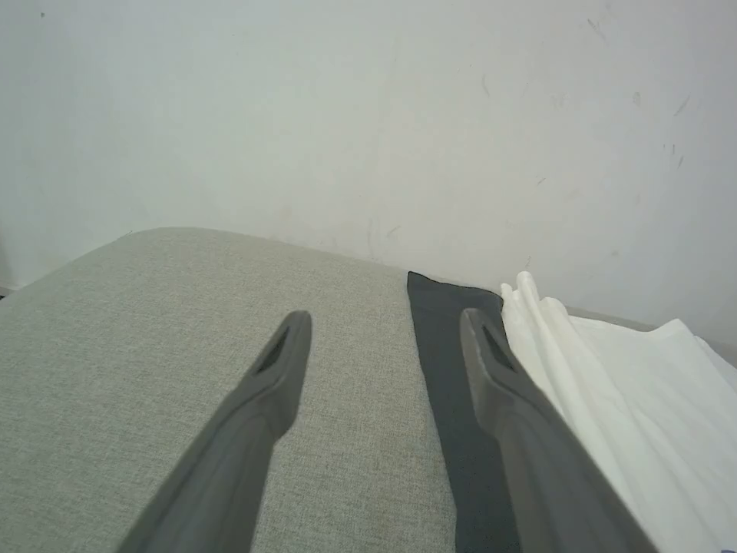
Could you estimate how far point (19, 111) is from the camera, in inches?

Point (19, 111) is at a depth of 27.0 in.

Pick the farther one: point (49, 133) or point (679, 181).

Between point (49, 133) and point (679, 181), the object deeper in the scene is point (49, 133).

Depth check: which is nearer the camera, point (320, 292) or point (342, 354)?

Looking at point (320, 292) and point (342, 354), the camera sits closer to point (342, 354).

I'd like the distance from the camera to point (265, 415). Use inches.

The distance from the camera to point (265, 415) is 3.0 in.

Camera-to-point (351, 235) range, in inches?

Along the camera's viewing axis, point (351, 235) is 26.6 in out.

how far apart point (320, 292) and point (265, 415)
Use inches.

The distance from point (320, 292) to point (265, 415) is 12.6 in.

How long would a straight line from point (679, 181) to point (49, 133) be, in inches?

Point (679, 181) and point (49, 133) are 41.1 in apart.

